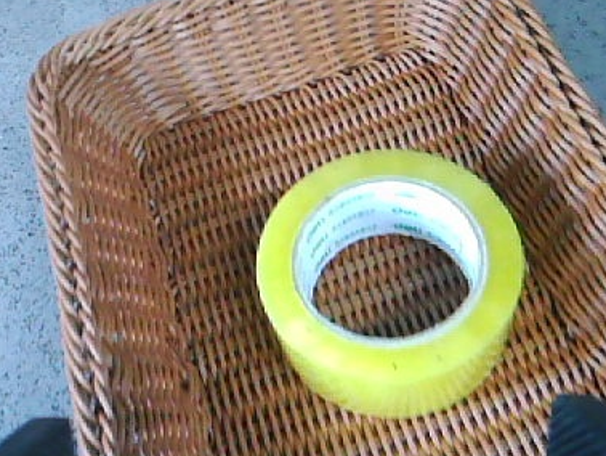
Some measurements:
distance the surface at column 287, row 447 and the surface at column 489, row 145 about 180 mm
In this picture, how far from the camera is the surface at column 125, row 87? about 427 mm
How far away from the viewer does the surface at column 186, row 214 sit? about 416 mm
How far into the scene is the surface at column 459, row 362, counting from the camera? about 304 mm
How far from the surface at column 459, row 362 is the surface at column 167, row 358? about 136 mm
